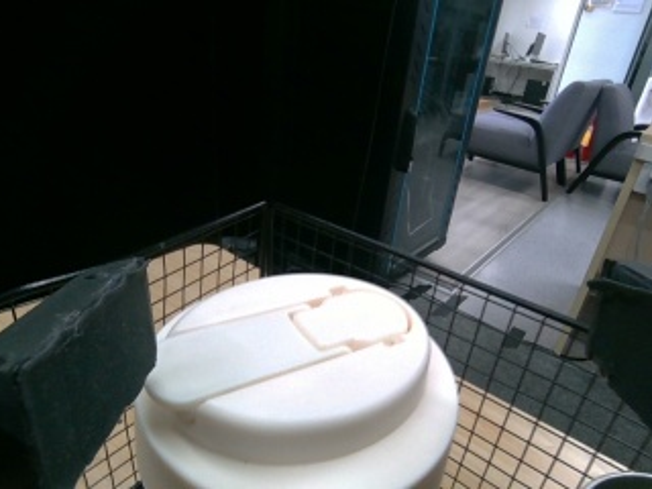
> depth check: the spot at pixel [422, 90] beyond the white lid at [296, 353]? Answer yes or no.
Yes
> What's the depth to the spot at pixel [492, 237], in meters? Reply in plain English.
I'd say 2.27 m.
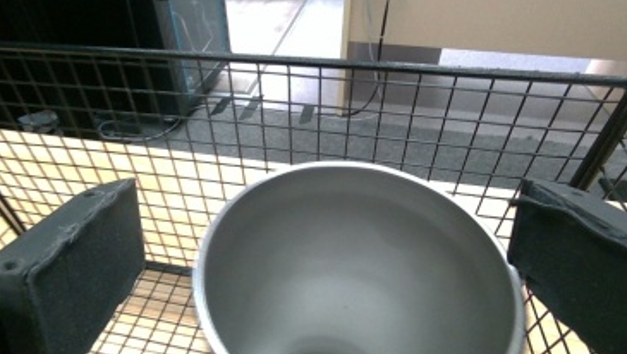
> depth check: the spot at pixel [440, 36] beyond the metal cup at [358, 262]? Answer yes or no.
Yes
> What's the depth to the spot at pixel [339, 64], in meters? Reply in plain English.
I'd say 0.14 m.
